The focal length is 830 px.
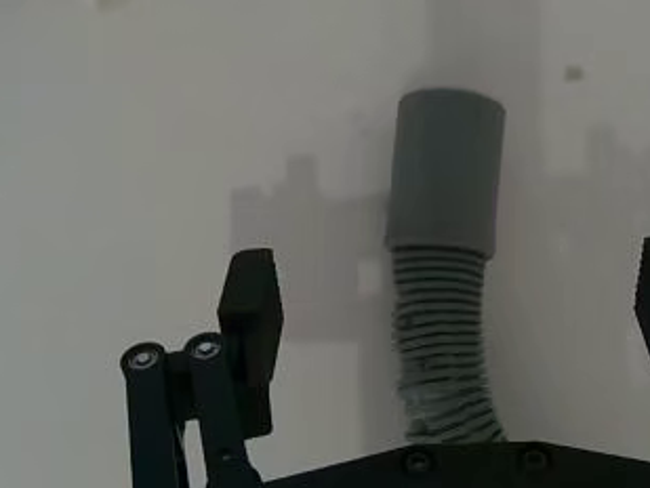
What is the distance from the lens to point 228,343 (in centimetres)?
15.5

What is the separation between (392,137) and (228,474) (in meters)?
0.10

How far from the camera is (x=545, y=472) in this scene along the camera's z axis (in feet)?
0.38

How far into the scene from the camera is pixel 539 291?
0.20m

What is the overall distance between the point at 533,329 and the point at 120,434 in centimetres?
10.1

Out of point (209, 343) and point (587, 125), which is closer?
point (209, 343)

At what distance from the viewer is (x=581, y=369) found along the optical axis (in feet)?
0.66

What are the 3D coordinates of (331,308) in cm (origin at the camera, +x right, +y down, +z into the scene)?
(0.2, 1.5, 20.5)

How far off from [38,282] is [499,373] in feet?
0.37

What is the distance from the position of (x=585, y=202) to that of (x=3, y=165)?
144 mm

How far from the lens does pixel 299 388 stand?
0.666 ft

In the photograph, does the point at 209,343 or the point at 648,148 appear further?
the point at 648,148

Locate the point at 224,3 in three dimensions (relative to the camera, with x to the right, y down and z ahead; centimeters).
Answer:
(-2.6, -6.2, 21.3)

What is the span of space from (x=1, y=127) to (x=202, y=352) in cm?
9.4

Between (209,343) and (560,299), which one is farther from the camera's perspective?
(560,299)

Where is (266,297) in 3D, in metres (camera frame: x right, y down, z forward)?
(-0.011, 0.010, 0.164)

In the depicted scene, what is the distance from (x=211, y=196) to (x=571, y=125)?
93 mm

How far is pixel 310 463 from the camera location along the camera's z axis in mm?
201

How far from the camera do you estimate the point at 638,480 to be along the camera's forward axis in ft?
0.37

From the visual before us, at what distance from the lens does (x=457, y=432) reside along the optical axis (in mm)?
175

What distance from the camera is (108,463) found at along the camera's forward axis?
20.3 cm
